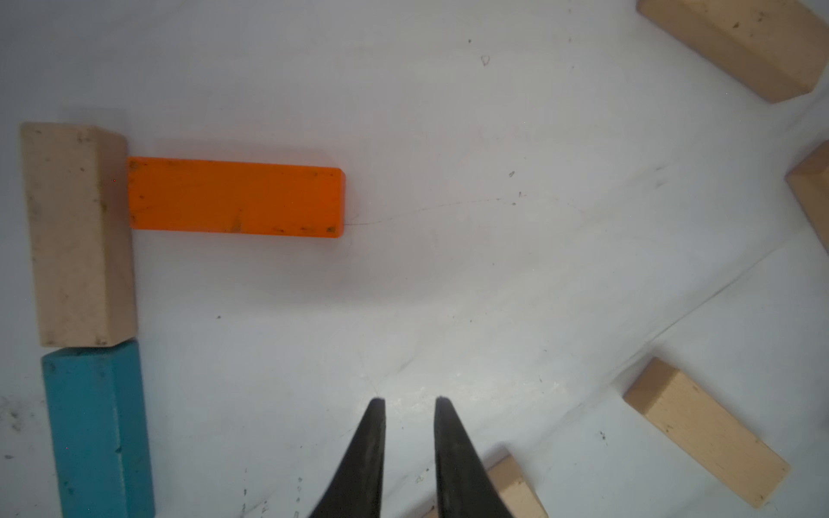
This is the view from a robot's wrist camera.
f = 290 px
Q1. How wide is the orange block seen at (185, 195), for grasping purposes? Use a full sentence.
A1. The width across the orange block seen at (185, 195) works out to 1.1 inches.

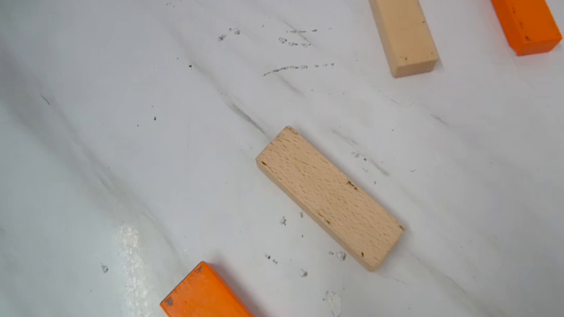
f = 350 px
Q2. How wide is the plain wood block seen at (296, 166), for grasping purposes? Use a full sentence.
A2. The width across the plain wood block seen at (296, 166) works out to 1.2 inches.

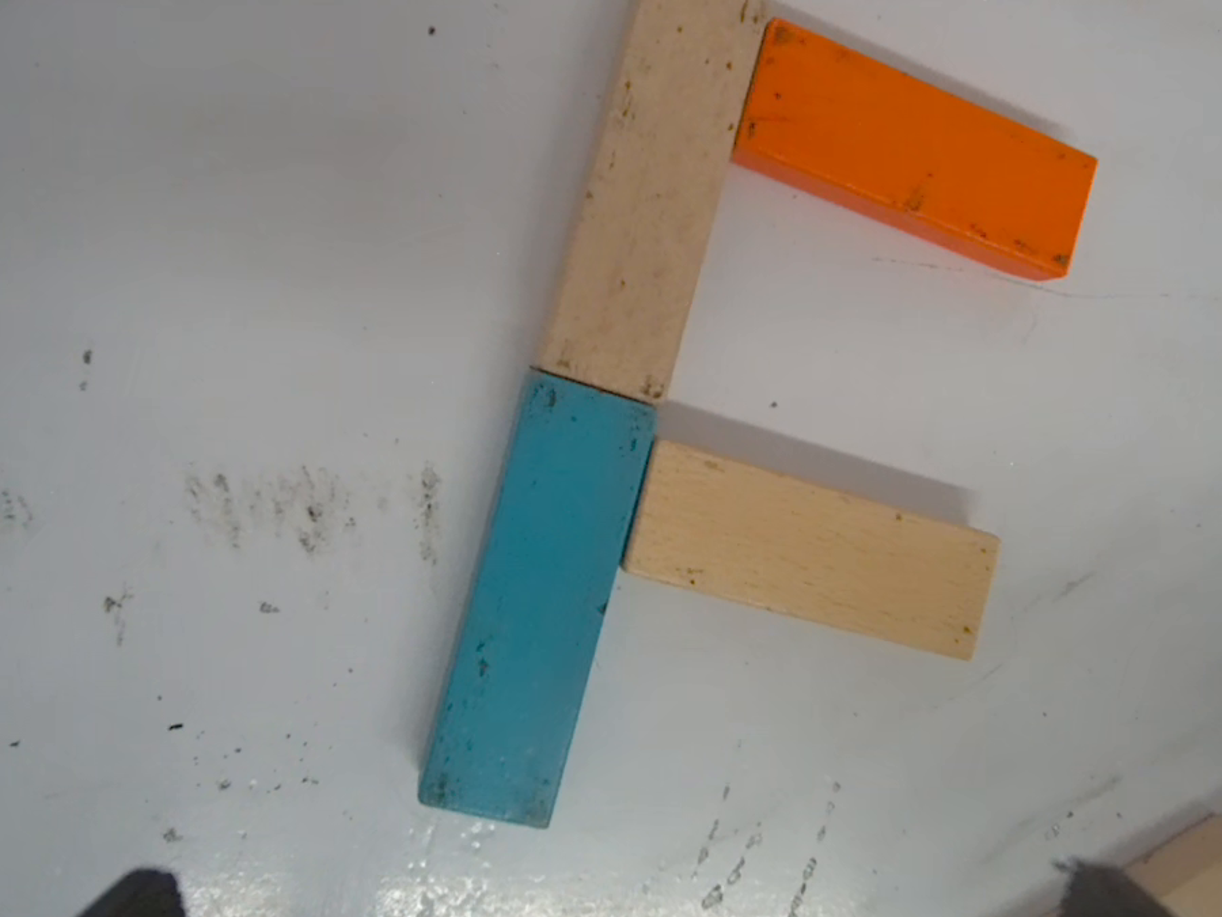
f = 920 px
Q3. How wide is the teal block seen at (579, 438), for grasping purposes? Use a full sentence.
A3. The width across the teal block seen at (579, 438) works out to 1.1 inches.

